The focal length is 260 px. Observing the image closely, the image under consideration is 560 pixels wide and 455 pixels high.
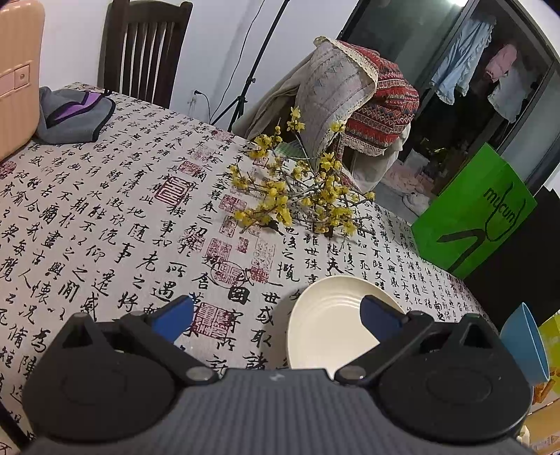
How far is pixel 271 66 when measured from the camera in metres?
1.366

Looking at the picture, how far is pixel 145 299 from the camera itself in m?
0.229

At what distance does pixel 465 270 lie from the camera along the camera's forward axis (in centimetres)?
51.6

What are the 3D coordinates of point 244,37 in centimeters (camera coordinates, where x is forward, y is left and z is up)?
(123.9, 19.8, 117.2)

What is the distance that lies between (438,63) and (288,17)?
43.93 inches

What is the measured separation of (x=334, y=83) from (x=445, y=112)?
8.414ft

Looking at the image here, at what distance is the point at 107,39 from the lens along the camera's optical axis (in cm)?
43.1

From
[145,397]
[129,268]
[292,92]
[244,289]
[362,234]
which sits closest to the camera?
[145,397]

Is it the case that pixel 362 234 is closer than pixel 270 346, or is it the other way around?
pixel 270 346

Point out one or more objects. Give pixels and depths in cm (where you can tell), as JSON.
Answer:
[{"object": "grey pouch", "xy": [74, 116], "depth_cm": 32.3}, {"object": "cream plate", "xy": [333, 326], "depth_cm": 30.1}, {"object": "peach case", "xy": [18, 77]}]

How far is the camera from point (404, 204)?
2570 mm

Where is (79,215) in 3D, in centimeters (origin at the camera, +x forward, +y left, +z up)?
(24.8, 23.7, 2.2)

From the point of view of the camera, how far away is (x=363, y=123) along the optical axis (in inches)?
34.85

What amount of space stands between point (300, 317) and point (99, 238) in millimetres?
243

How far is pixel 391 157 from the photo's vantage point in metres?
1.023

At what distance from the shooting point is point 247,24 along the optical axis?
1.184 metres

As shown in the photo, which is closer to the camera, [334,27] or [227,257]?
[227,257]

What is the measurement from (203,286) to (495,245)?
0.608 metres
